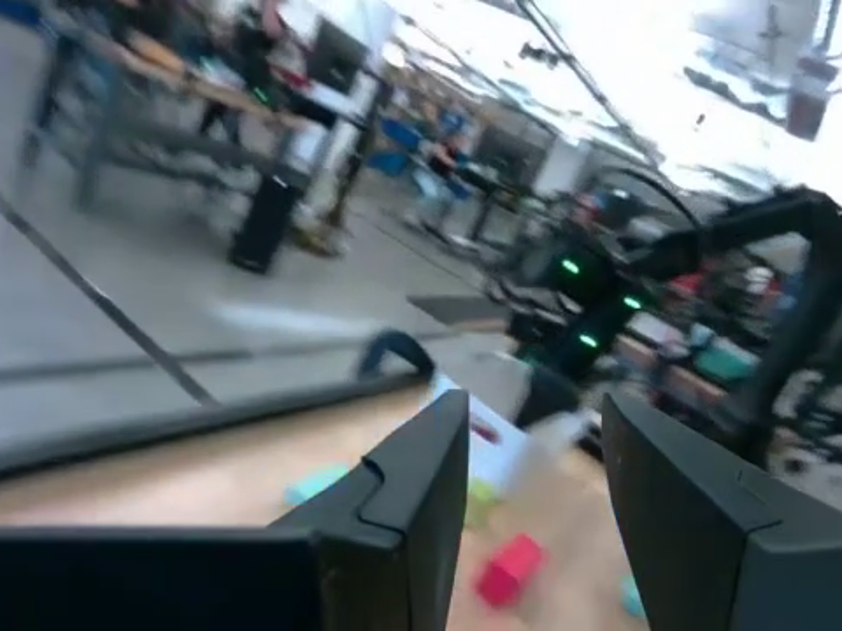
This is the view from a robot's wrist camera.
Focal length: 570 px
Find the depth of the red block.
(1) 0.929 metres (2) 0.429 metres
(2)
